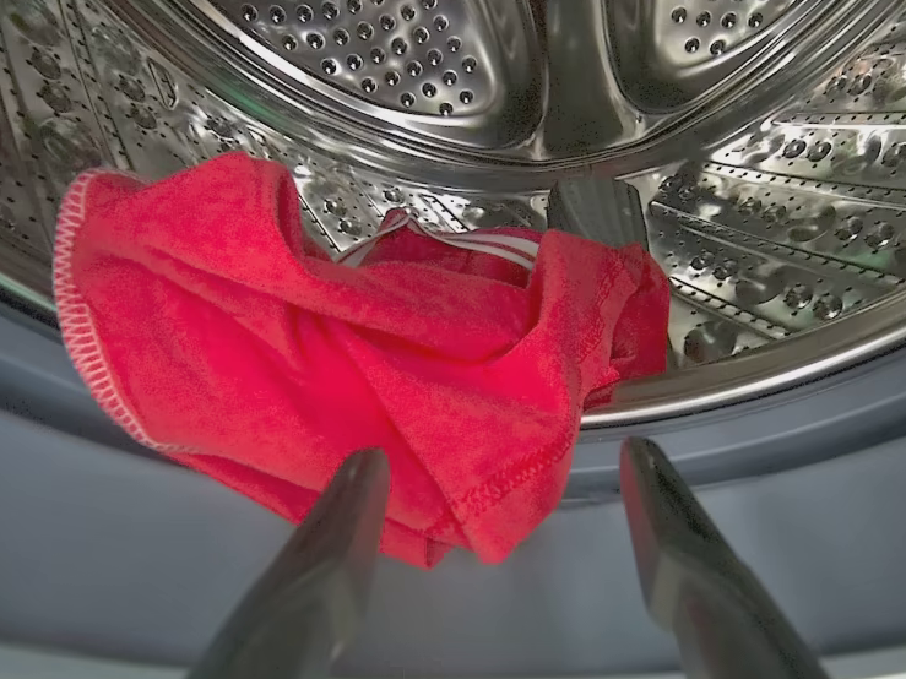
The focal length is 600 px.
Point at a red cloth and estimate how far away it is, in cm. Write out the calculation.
Position in the image: (269, 358)
Edge pixels: (56, 295), (579, 418)
Span in pixels = √((579 − 56)² + (418 − 295)²) = 537 px
Actual span ≈ 11.9 cm
Distance from the camera = focal length × actual span / span in pixels = 600 × 11.9 / 537 = 13.3 cm
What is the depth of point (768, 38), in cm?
36.7
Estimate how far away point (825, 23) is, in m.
0.351
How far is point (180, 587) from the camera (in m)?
0.134
